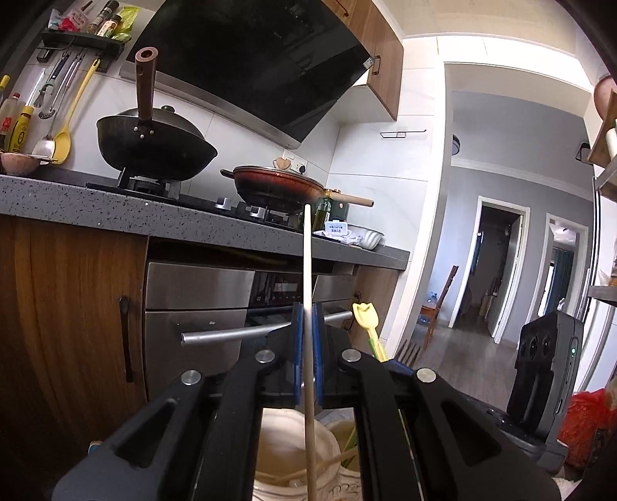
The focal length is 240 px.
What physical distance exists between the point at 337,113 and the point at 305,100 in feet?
1.34

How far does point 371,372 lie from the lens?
65 mm

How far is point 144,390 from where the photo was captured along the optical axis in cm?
29.0

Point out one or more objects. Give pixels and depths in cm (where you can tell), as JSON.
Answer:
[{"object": "chopstick", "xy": [307, 262], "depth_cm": 14.6}, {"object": "holder", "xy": [285, 459]}]

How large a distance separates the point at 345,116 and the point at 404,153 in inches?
17.28

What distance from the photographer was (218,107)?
2.475 feet

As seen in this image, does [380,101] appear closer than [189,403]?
No

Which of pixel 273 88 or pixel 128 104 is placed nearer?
pixel 128 104

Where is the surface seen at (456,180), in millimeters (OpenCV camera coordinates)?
(2351, -1122, 3047)

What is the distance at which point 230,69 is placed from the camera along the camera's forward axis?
2.137 ft

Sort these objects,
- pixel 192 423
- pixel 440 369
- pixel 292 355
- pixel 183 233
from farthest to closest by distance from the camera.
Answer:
pixel 440 369
pixel 183 233
pixel 292 355
pixel 192 423

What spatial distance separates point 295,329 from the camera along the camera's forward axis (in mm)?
95

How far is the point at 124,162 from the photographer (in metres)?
0.38

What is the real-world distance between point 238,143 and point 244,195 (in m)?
0.34

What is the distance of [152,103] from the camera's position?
0.28 metres

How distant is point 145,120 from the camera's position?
12.42 inches

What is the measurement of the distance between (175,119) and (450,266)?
3636 mm

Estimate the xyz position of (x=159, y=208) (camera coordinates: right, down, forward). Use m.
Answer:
(-0.182, -0.055, 0.254)
